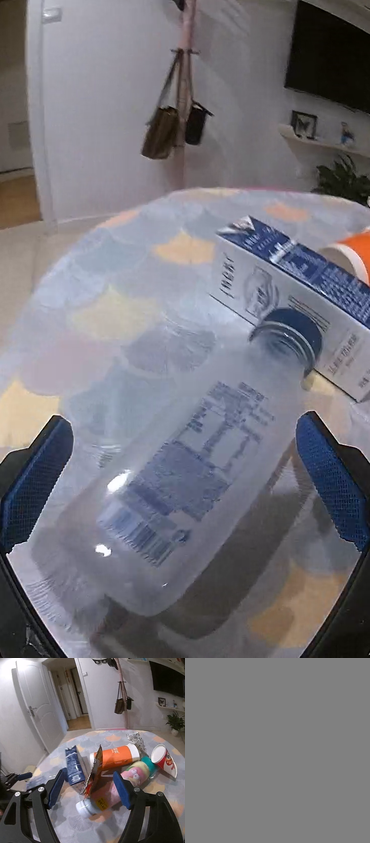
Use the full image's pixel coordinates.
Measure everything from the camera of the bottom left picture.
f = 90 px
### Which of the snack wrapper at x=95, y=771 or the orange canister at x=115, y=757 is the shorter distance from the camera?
snack wrapper

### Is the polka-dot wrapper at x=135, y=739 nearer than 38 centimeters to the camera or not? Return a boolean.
true

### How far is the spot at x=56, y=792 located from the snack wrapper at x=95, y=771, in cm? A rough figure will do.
7

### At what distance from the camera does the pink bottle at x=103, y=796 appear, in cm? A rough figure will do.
14

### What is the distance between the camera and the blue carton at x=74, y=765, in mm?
198

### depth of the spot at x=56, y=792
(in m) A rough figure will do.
0.08

